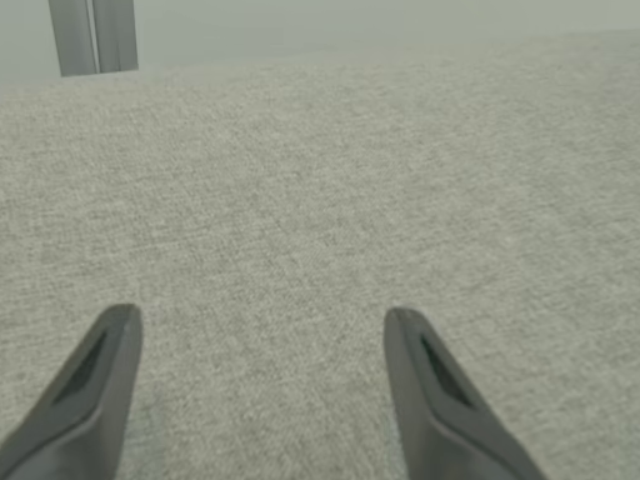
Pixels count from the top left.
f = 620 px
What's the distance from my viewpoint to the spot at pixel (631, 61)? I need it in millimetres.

303 mm

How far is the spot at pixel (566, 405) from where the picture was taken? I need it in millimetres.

123 mm

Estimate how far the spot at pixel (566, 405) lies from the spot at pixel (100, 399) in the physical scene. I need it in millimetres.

90 mm

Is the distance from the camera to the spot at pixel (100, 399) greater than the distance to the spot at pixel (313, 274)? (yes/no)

no

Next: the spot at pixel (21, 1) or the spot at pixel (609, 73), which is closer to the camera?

the spot at pixel (609, 73)

